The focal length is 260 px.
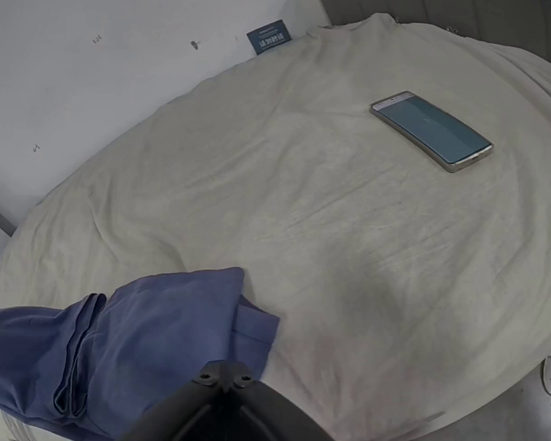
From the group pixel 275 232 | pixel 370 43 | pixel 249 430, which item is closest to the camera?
pixel 249 430

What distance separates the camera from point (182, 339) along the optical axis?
159mm

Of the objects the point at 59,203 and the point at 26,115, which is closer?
the point at 59,203

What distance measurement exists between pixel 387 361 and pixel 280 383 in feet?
0.250

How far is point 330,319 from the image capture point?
17.9 centimetres

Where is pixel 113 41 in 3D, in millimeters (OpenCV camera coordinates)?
(-647, -817, 807)

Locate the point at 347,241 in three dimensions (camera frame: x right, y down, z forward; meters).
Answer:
(0.062, 0.017, 0.218)

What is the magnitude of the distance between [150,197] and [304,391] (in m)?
0.372

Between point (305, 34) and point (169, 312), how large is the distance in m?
1.191

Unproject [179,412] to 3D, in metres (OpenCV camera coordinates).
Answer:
(-0.026, 0.055, 0.057)

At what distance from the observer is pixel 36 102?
0.811 metres

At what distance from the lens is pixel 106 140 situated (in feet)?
3.491

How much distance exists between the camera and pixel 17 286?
1.389 ft

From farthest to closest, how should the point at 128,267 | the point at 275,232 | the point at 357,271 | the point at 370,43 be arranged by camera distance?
the point at 370,43 → the point at 128,267 → the point at 275,232 → the point at 357,271

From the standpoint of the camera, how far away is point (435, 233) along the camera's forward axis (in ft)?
0.629

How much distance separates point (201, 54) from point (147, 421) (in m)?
1.245

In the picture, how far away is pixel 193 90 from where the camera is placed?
957 millimetres

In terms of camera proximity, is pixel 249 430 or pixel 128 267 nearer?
pixel 249 430

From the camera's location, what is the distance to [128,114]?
102.8 cm

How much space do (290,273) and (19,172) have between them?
166.6cm

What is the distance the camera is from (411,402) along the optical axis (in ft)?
0.400

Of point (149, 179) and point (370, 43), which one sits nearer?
point (149, 179)

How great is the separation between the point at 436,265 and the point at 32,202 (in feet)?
6.017
